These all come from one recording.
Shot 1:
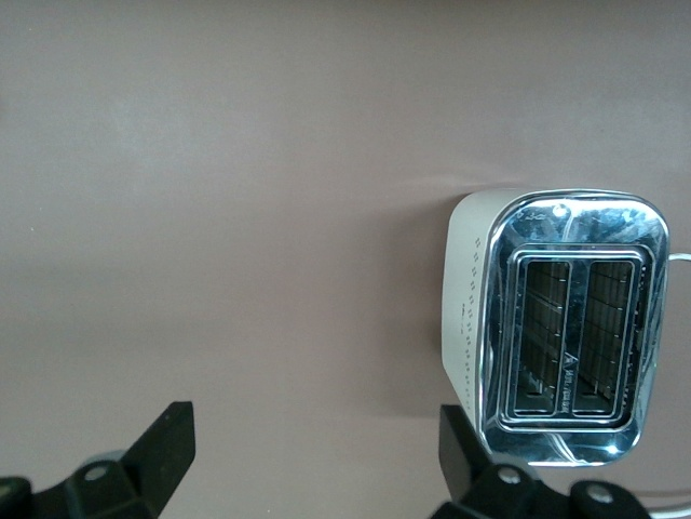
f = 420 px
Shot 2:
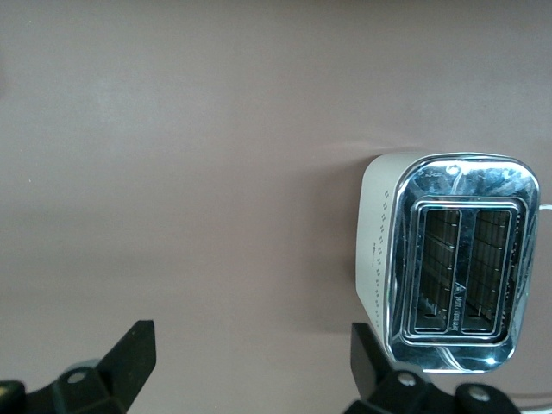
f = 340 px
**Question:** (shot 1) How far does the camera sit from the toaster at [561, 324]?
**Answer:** 35.2cm

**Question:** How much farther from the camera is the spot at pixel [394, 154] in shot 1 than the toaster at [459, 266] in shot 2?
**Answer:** 14.9cm

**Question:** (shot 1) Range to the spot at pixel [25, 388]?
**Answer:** 55.8cm

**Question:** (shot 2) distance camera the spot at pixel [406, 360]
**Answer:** 37.1cm

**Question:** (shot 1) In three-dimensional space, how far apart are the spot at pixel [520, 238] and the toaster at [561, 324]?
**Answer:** 8.5cm

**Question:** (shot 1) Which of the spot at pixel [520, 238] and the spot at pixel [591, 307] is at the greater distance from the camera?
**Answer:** the spot at pixel [591, 307]

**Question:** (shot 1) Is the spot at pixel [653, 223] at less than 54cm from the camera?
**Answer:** yep

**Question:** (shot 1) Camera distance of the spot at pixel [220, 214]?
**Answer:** 51.6cm

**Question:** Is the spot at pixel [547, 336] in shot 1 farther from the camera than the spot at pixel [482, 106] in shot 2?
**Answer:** nope

